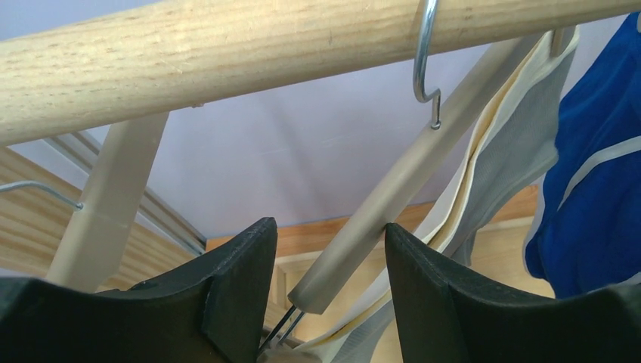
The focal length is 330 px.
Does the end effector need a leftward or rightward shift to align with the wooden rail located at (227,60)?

Easy: left.

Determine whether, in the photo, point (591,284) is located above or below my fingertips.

In the photo, point (591,284) is below the fingertips.

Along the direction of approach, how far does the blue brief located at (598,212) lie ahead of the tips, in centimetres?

Something like 5.7 cm.

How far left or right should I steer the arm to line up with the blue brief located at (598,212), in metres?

About 0.198 m to the right, I think.

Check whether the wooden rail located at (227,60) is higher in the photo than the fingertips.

Yes.

